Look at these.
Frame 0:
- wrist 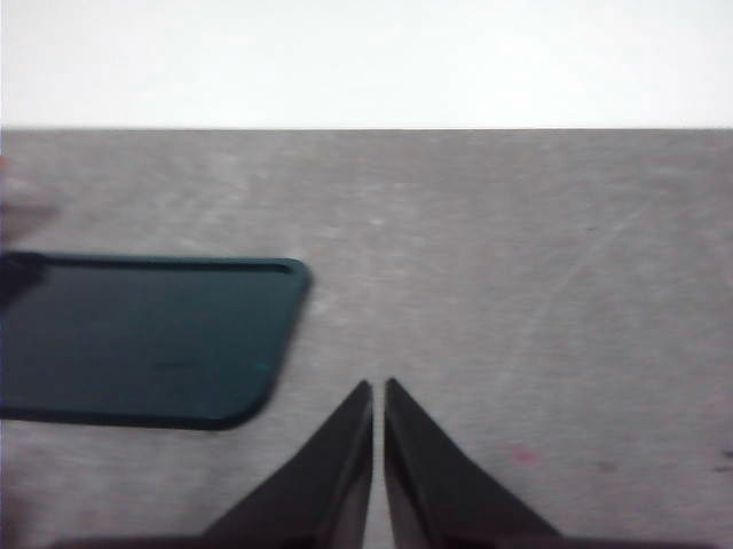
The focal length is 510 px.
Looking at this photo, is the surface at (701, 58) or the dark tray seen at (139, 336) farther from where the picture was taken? the surface at (701, 58)
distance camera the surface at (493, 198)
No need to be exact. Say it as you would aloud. twenty inches
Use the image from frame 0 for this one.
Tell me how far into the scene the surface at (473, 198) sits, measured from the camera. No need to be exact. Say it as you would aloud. twenty inches
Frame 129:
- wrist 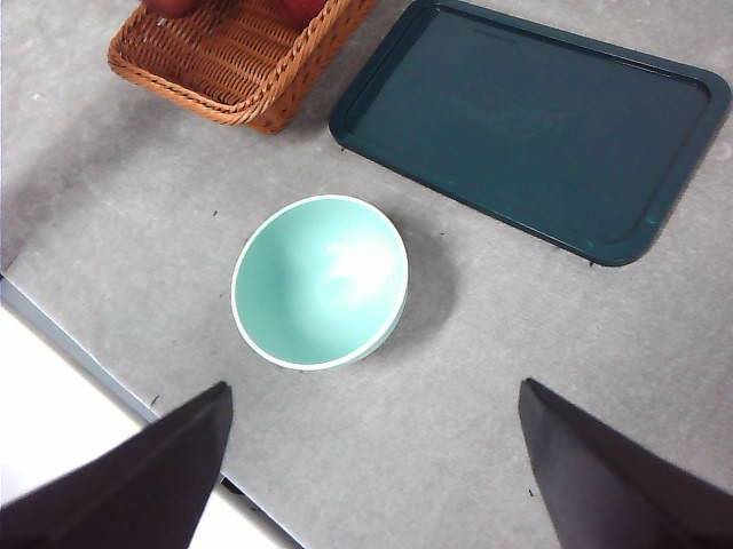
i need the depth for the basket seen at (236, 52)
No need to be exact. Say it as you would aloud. nineteen inches
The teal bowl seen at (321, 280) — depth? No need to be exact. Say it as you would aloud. fifteen inches
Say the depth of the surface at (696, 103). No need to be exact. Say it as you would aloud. fourteen inches
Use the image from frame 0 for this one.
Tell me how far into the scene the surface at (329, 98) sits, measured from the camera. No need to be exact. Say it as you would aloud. twenty-seven inches
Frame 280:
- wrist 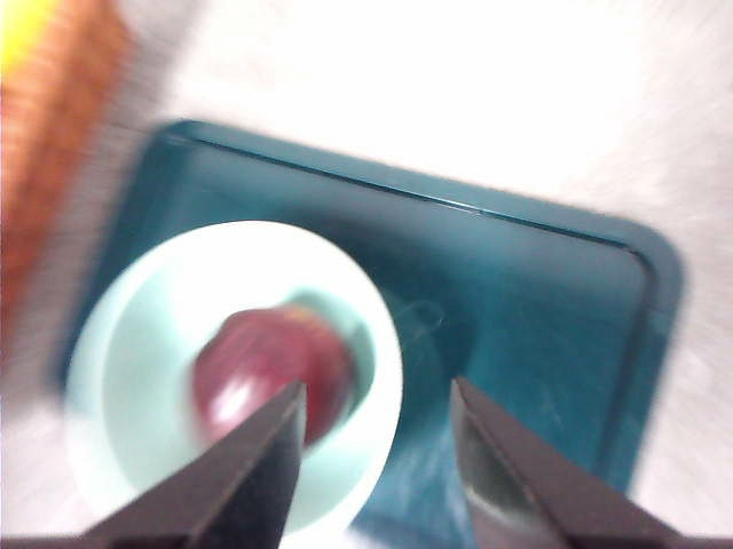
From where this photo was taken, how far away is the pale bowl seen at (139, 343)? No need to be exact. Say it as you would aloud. eight inches
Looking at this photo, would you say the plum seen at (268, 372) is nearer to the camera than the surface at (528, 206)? yep
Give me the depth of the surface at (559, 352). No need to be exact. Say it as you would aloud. eight inches
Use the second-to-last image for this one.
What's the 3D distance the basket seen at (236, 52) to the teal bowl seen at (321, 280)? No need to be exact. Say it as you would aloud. ten inches
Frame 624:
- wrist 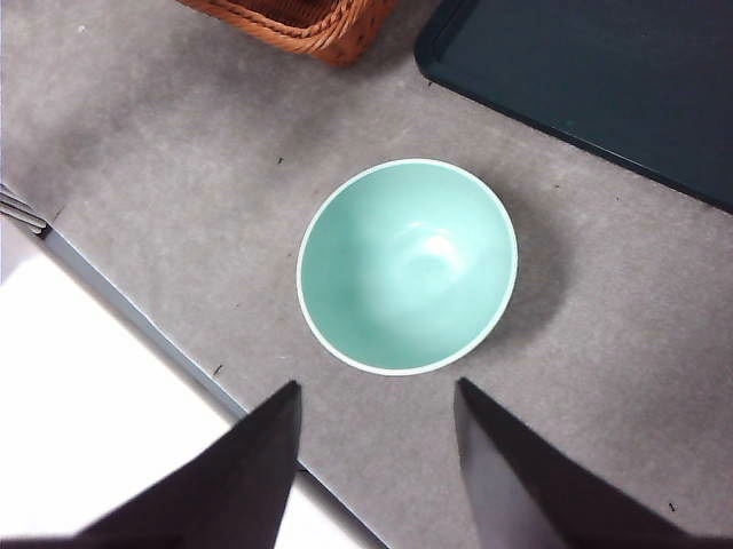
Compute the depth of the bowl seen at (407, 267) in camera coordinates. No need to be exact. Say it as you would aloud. thirteen inches
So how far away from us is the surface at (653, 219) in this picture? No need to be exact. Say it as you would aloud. eleven inches
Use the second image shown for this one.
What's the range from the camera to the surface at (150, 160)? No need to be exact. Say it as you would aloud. nineteen inches
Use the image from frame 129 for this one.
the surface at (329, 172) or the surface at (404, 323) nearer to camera the surface at (404, 323)
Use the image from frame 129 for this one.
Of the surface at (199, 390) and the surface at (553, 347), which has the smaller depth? the surface at (553, 347)
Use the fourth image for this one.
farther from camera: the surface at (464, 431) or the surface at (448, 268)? the surface at (448, 268)
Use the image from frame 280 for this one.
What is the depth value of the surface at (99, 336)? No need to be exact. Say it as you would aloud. eight inches
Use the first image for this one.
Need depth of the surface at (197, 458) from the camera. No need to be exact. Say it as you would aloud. ten inches
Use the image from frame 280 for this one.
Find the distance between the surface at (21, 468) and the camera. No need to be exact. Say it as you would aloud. ten inches
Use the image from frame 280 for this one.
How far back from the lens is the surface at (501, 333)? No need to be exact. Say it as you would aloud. nine inches
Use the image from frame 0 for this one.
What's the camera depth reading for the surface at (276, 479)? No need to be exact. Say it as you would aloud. three inches
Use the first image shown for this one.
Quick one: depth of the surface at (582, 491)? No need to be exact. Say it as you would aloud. nine inches
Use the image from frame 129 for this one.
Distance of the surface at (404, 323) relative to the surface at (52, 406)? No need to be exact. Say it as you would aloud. twelve inches
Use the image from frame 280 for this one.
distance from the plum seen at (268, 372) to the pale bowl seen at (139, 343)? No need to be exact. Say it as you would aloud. three inches
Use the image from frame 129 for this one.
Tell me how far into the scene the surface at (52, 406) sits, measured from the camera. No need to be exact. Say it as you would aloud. sixteen inches
